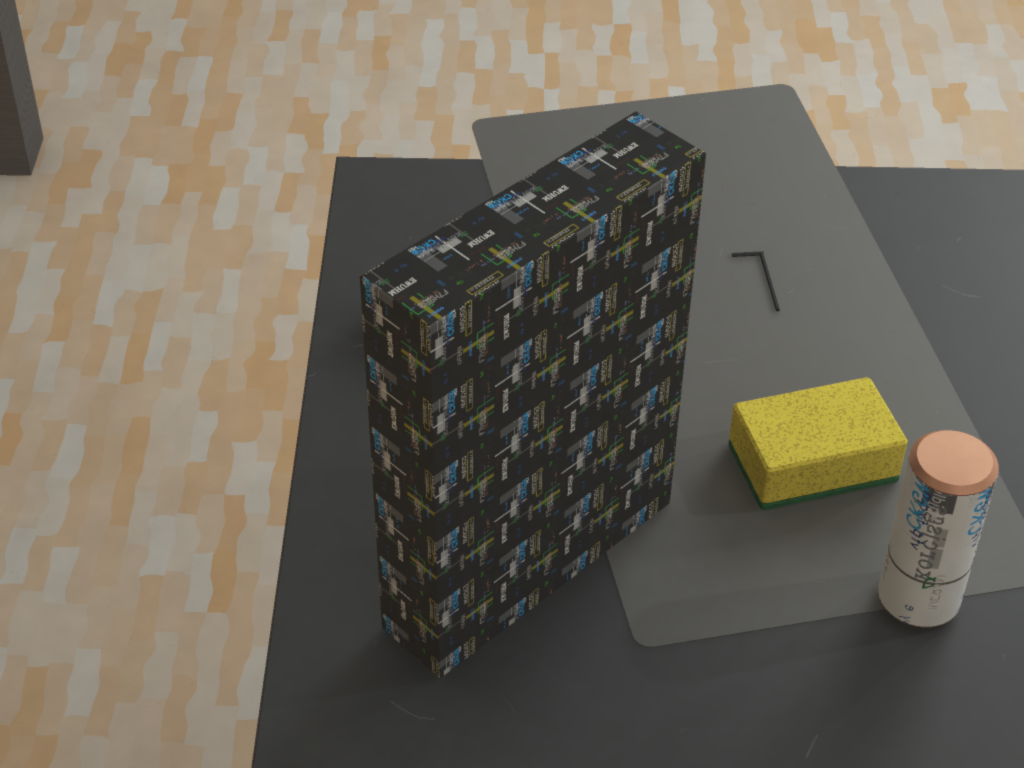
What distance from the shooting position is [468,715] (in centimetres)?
113.9

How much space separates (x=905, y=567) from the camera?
115.7 centimetres

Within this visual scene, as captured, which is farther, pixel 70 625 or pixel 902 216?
pixel 70 625

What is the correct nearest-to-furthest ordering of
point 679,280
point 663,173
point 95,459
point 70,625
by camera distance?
point 663,173 → point 679,280 → point 70,625 → point 95,459

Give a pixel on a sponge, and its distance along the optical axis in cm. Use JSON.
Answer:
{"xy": [816, 443], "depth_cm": 124.9}

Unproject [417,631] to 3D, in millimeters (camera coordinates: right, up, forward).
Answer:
(-58, -153, 1147)

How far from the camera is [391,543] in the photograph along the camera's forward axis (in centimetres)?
111.1

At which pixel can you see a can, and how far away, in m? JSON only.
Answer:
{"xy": [937, 527], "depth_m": 1.119}

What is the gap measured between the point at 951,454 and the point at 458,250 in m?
0.337

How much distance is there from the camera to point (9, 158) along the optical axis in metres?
2.618

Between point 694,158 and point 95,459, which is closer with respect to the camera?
point 694,158

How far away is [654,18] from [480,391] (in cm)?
202.9

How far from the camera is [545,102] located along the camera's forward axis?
2.781 meters

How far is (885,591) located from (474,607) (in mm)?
266

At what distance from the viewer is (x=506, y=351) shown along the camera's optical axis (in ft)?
3.322

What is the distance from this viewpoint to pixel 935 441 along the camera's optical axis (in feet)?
3.682

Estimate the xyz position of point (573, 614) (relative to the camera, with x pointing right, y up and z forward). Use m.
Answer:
(0.040, -0.148, 1.196)

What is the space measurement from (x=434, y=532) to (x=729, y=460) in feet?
0.999

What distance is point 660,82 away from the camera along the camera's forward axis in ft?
9.253
